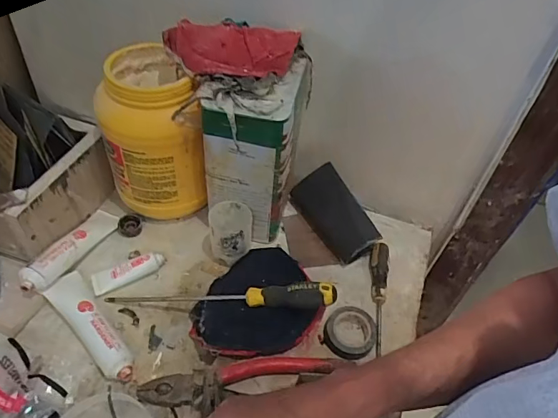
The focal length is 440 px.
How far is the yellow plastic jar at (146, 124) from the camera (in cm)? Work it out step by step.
Endpoints: (129, 45), (176, 219)
Physical size ~ 25.6 cm
Size in pixels = sqrt((176 - 129)**2 + (219 - 45)**2) = 180 px
Depth = focal length * physical size / size in pixels = 440 * 25.6 / 180 = 62.6 cm
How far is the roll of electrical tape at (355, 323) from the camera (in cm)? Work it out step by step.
Endpoints: (349, 306), (349, 360)
Physical size ~ 6.8 cm
Size in pixels = 360 - 306 = 54 px
Depth = focal length * physical size / size in pixels = 440 * 6.8 / 54 = 55.4 cm
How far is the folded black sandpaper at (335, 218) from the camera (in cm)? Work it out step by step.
Endpoints: (305, 176), (361, 256)
Physical size ~ 14.8 cm
Size in pixels = sqrt((361 - 305)**2 + (256 - 176)**2) = 98 px
Depth = focal length * physical size / size in pixels = 440 * 14.8 / 98 = 66.4 cm
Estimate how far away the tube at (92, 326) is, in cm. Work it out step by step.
Endpoints: (56, 281), (129, 377)
Physical size ~ 14.8 cm
Size in pixels = sqrt((129 - 56)**2 + (377 - 281)**2) = 121 px
Depth = focal length * physical size / size in pixels = 440 * 14.8 / 121 = 53.8 cm
